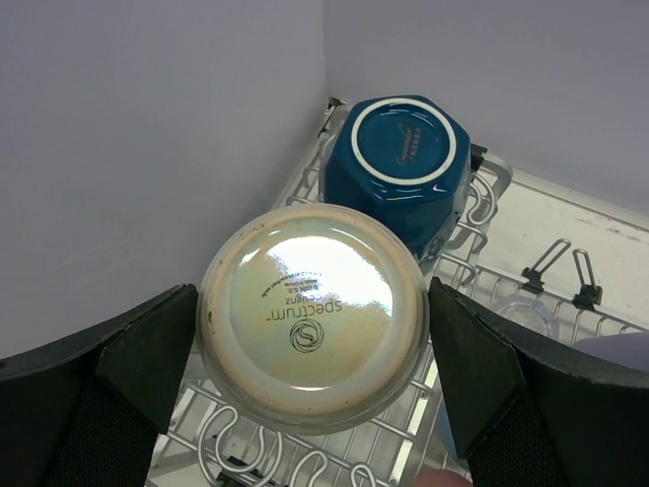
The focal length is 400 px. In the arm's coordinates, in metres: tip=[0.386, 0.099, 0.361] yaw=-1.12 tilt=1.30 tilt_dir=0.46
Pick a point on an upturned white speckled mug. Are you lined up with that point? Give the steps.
Upturned white speckled mug: pixel (312, 315)
Going straight down, the gripper lands at: (309, 312)
Error right in the image ≈ 0.002 m
Error up in the image ≈ -0.005 m
Image right, in the arm's axes = (cos(yaw), sin(yaw)) = (cos(-1.12), sin(-1.12)) = (0.436, -0.900)
Image up, in the arm's axes = (-sin(yaw), cos(yaw)) = (0.900, 0.436)
Move = error right × image right + error up × image up = 0.002 × (0.436, -0.900) + (-0.005) × (0.900, 0.436) = (-0.004, -0.004) m
Goal = tip + move = (0.386, 0.099) + (-0.004, -0.004) = (0.382, 0.095) m
Distance to move = √((-0.004)² + (-0.004)²) = 0.006 m
Lined up (within 0.02 m)? 0.006 < 0.02, so yes
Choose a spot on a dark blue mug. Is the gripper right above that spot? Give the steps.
Dark blue mug: pixel (402, 167)
Going straight down, the gripper lands at: (309, 312)
Error right in the image ≈ 0.039 m
Error up in the image ≈ 0.061 m
Image right, in the arm's axes = (cos(yaw), sin(yaw)) = (cos(-1.12), sin(-1.12)) = (0.436, -0.900)
Image up, in the arm's axes = (-sin(yaw), cos(yaw)) = (0.900, 0.436)
Move = error right × image right + error up × image up = 0.039 × (0.436, -0.900) + 0.061 × (0.900, 0.436) = (0.072, -0.009) m
Goal = tip + move = (0.386, 0.099) + (0.072, -0.009) = (0.458, 0.090) m
Distance to move = √(0.072² + (-0.009)²) = 0.073 m
Lined up (within 0.02 m)? 0.073 ≥ 0.02, so no
